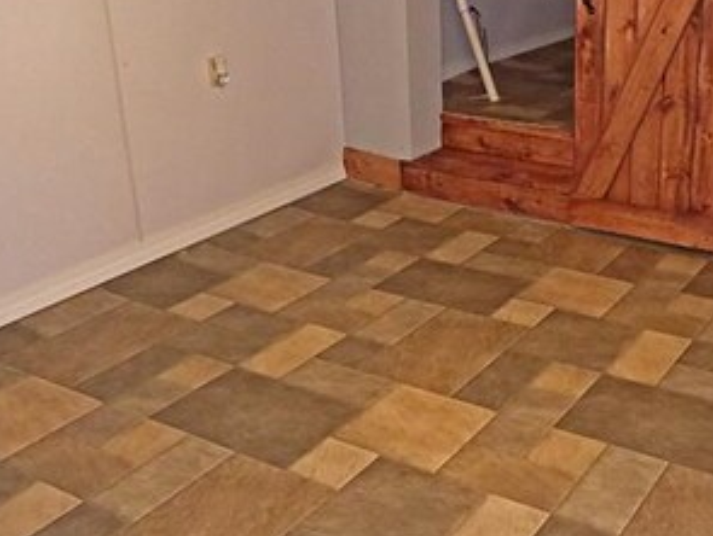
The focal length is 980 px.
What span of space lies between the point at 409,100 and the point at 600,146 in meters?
0.93

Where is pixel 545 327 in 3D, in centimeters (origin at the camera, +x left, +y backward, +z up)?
(-62, -315, -20)

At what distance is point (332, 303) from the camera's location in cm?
345

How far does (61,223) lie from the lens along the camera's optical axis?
11.7ft

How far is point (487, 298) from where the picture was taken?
3.40m

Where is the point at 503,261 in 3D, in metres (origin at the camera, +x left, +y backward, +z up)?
(-0.56, -3.68, 0.02)

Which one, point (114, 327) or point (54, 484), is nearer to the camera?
point (54, 484)

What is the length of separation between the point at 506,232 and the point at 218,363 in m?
1.39

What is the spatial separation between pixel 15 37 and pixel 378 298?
143cm

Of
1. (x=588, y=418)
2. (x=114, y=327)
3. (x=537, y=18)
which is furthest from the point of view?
(x=537, y=18)

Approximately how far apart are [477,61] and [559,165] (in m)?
1.32

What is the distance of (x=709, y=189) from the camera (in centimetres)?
359

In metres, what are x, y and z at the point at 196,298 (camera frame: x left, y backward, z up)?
(0.54, -3.57, -0.10)

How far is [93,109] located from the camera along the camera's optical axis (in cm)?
356

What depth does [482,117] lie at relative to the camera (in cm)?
456

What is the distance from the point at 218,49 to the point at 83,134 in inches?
26.6

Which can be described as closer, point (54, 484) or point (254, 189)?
point (54, 484)

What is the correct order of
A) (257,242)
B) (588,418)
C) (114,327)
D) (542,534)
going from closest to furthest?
1. (542,534)
2. (588,418)
3. (114,327)
4. (257,242)

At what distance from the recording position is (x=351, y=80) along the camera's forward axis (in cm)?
448

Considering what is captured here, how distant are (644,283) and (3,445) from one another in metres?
2.07

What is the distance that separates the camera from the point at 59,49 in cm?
340

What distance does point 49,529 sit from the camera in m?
2.42

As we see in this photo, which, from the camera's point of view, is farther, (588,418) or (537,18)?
(537,18)
